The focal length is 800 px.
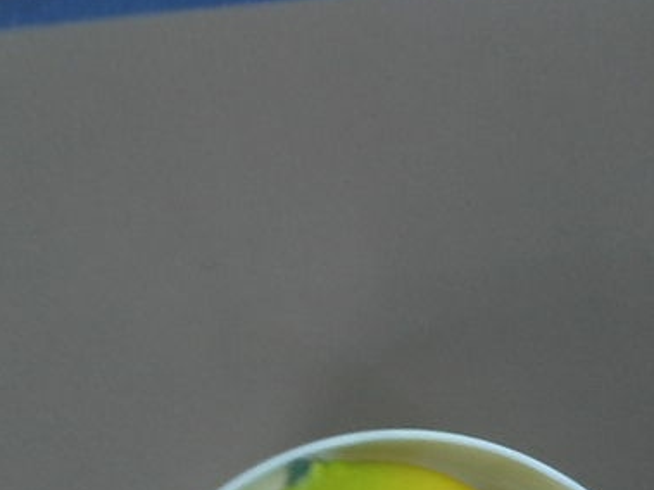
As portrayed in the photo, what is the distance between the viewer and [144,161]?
21.2cm

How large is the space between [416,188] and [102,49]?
0.296 ft

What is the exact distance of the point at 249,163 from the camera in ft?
0.692

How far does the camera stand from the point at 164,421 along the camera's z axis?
0.667ft

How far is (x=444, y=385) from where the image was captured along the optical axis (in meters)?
0.202

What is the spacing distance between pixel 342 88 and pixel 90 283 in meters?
0.083

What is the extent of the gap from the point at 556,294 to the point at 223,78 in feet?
0.340

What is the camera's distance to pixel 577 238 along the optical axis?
0.677 ft

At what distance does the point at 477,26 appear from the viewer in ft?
0.702

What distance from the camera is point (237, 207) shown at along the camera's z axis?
0.687ft

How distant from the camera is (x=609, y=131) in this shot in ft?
0.689

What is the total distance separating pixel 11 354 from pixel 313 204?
0.086m

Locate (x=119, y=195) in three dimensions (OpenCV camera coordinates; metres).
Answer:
(-0.054, -0.013, 0.211)

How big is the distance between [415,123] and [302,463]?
0.307 ft

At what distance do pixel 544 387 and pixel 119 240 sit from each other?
11.6 centimetres

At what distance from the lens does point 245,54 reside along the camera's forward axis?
8.44 inches

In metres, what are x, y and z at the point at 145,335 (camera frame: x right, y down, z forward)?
(-0.046, 0.023, 0.206)

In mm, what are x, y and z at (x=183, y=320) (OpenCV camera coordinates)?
(-37, 19, 206)
